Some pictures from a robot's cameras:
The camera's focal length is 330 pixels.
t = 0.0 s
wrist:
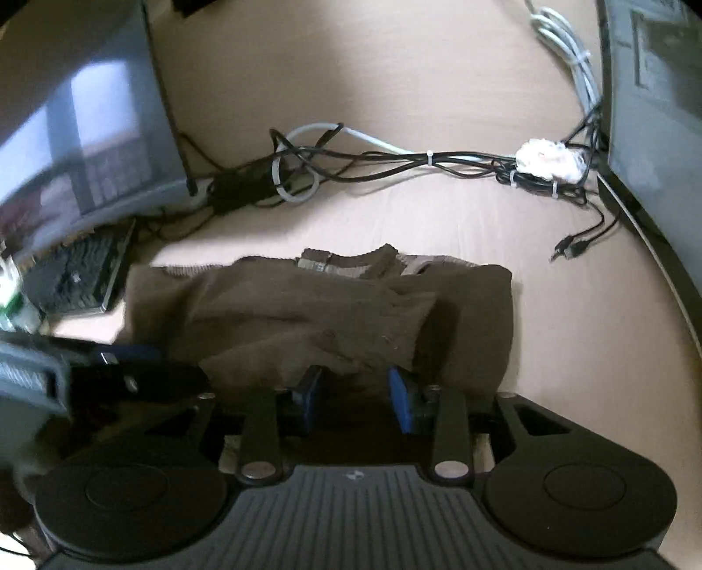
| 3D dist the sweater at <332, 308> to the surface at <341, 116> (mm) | 303 |
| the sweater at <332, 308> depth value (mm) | 166 |
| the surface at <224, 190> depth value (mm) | 402 |
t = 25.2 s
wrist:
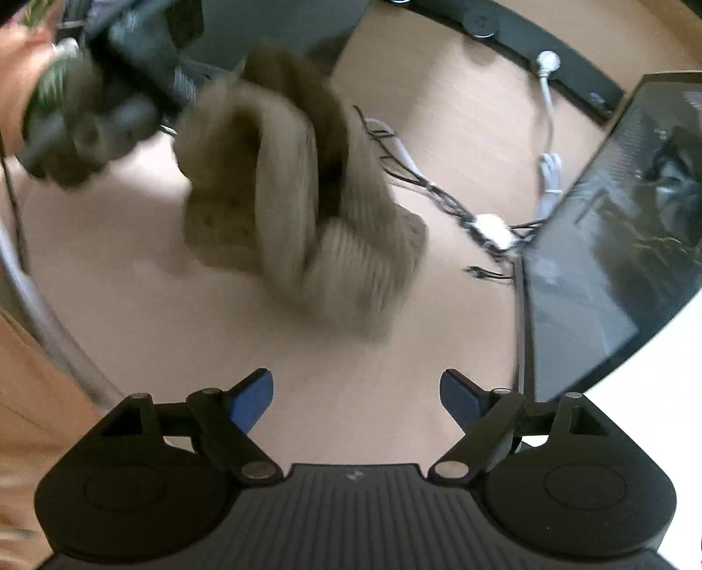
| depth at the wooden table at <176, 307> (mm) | 223 |
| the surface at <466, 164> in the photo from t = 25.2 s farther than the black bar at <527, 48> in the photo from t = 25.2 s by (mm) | 171 |
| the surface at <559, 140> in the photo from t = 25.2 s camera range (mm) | 427 |
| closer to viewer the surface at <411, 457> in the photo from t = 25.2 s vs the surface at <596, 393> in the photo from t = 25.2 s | surface at <596, 393> in the photo from t = 25.2 s |
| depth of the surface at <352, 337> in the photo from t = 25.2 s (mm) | 275 |
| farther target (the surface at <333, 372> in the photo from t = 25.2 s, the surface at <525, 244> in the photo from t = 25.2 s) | surface at <525, 244> in the photo from t = 25.2 s |
